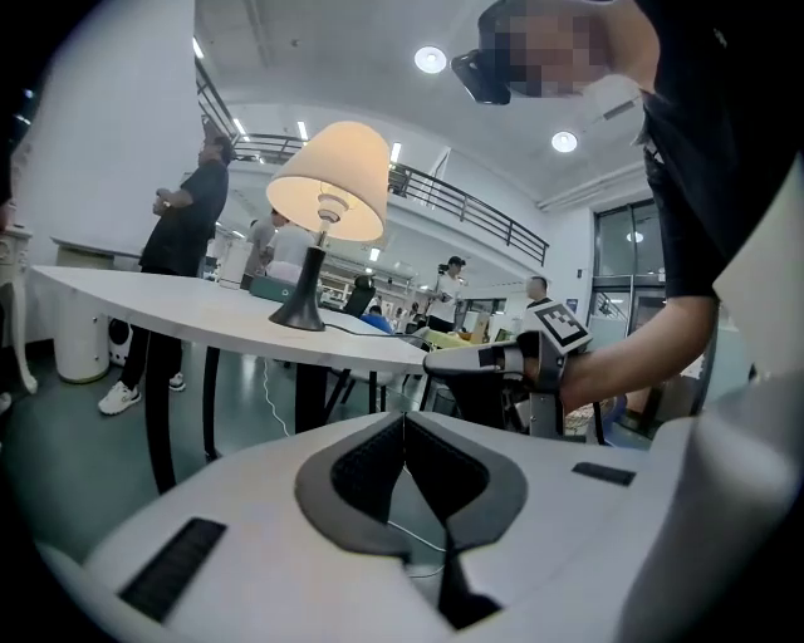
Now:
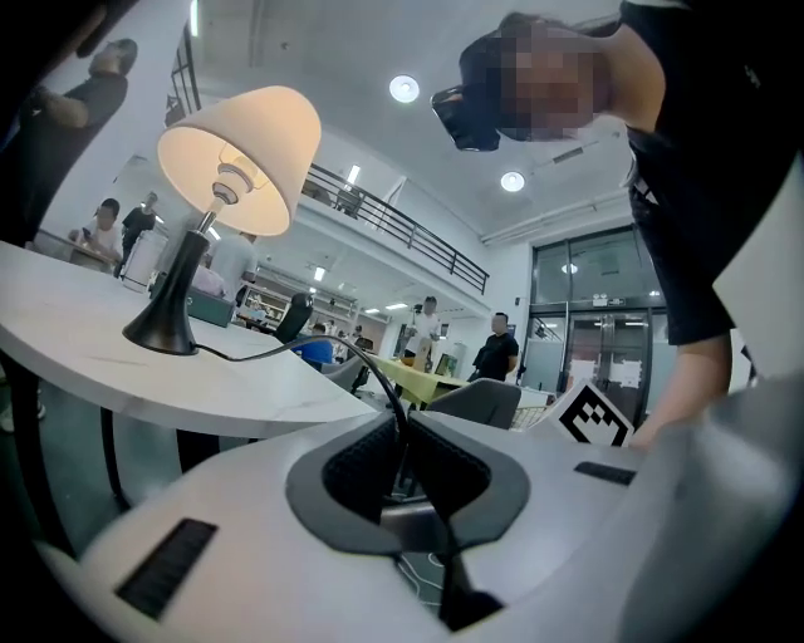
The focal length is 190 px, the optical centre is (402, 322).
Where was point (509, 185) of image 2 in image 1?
[561, 145]
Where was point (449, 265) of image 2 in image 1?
[505, 236]
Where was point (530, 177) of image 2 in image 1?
[583, 136]
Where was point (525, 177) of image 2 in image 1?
[577, 136]
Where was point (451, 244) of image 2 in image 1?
[506, 213]
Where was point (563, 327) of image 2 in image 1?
[627, 303]
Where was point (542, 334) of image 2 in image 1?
[606, 311]
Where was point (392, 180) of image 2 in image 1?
[436, 152]
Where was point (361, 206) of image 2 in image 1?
[408, 184]
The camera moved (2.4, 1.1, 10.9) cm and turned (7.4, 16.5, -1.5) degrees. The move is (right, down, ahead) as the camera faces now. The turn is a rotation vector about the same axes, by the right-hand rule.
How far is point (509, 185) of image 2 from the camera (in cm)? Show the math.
Match in image 1: (561, 145)
Lens distortion: too large to triangulate
Depth ≈ 347.9 cm
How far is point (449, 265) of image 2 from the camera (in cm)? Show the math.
Match in image 1: (505, 236)
Lens distortion: too large to triangulate
Depth ≈ 451.5 cm
